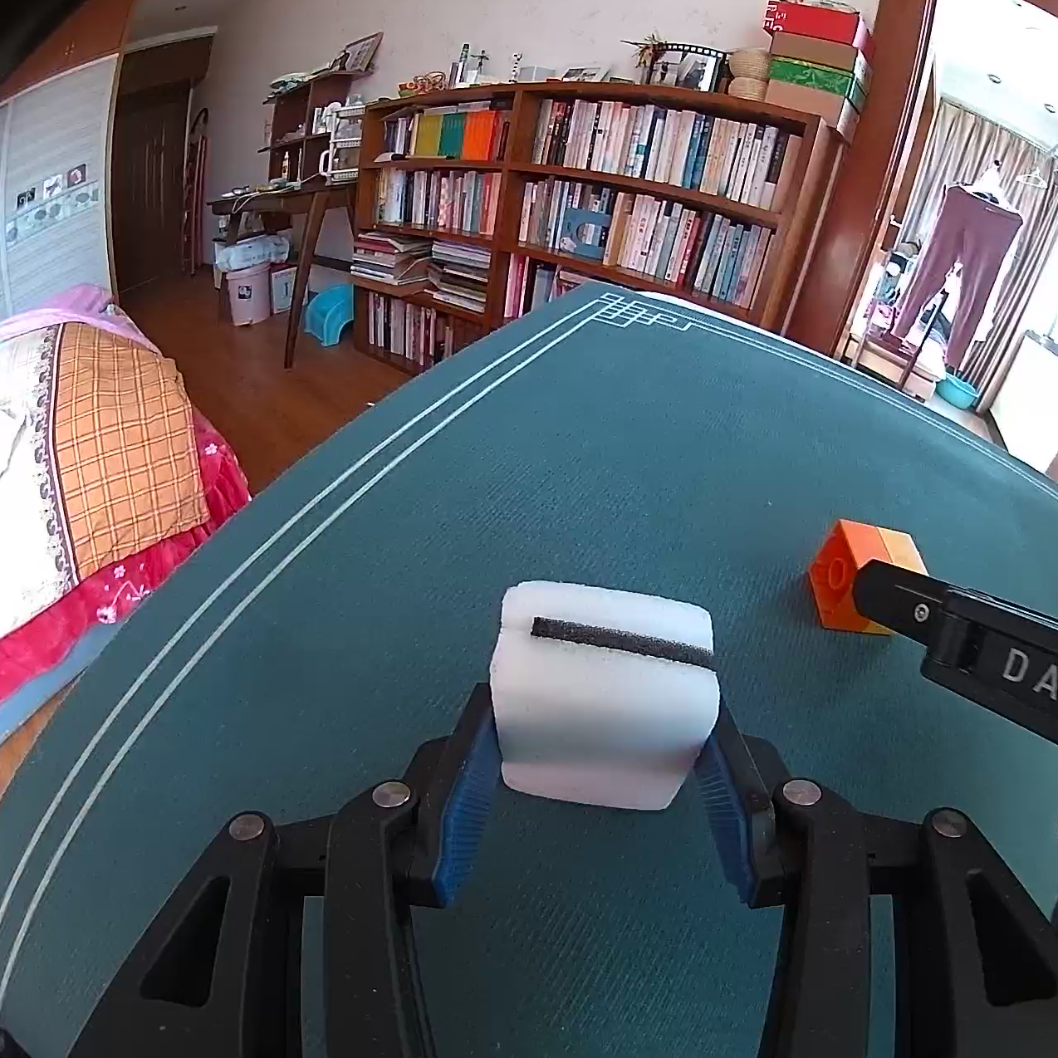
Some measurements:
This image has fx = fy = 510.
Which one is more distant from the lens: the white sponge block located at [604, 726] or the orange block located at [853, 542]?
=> The orange block
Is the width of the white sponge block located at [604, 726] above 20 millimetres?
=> Yes
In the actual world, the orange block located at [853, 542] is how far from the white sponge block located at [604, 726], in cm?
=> 13 centimetres
